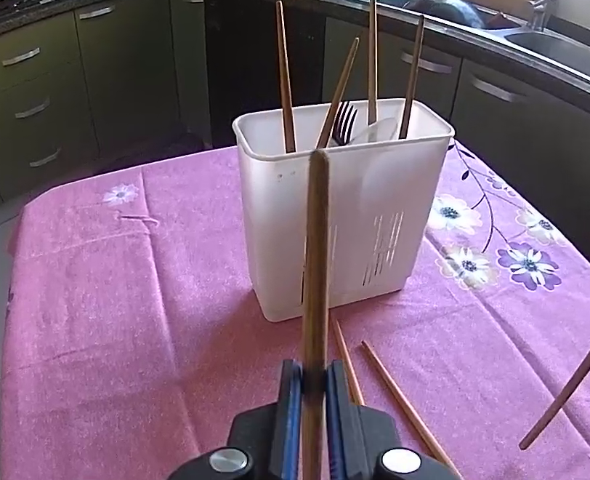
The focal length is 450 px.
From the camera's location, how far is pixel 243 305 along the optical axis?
0.38 m

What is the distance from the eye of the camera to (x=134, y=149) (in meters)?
1.88

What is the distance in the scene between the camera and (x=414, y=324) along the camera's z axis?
1.187 ft

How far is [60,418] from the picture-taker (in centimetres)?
28.3

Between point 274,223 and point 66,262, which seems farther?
point 66,262

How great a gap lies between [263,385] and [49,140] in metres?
1.66

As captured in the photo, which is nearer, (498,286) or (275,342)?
(275,342)

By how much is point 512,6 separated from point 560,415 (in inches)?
48.24

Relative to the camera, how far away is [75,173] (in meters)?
1.74

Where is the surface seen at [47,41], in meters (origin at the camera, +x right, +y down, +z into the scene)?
(-0.908, -0.736, 1.344)

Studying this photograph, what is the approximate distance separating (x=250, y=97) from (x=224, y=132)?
0.917 ft

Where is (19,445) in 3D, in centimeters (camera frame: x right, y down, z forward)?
(-20.7, 14.9, 26.1)

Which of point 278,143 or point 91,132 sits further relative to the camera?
point 91,132

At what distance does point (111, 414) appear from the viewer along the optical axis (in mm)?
290

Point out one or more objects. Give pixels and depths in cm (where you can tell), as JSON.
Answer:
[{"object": "white utensil holder", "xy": [340, 210]}, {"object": "wooden chopstick", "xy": [314, 261]}, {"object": "pink tablecloth", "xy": [140, 297], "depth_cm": 37.9}]

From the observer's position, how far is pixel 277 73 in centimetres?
131.1

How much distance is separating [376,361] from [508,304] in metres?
0.15

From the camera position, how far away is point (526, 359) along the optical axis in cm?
33.1
